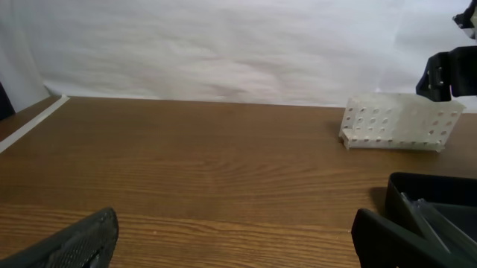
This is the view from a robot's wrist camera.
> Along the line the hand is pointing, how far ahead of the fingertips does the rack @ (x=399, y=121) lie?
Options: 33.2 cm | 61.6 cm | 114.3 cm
33.2 cm
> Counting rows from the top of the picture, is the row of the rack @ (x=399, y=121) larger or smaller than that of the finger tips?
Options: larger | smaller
smaller
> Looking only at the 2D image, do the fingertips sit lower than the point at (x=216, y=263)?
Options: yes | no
no
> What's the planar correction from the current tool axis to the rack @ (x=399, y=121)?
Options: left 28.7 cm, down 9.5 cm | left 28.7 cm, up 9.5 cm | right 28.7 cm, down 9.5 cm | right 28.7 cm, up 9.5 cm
right 28.7 cm, down 9.5 cm
